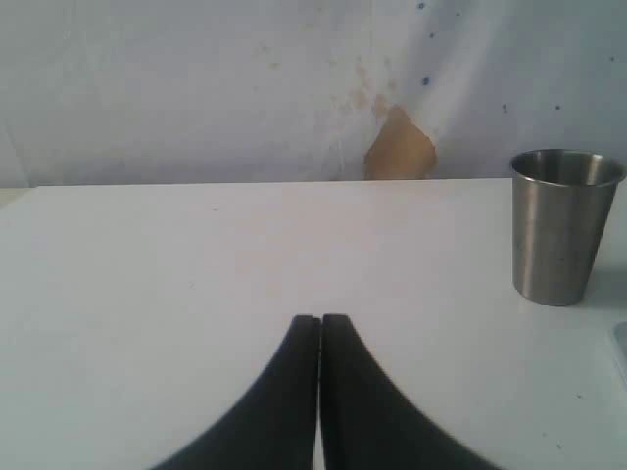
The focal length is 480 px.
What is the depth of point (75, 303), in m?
0.47
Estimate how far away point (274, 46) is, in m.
0.68
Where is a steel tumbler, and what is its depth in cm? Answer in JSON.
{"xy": [563, 225], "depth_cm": 38.2}
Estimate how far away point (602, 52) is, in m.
0.64
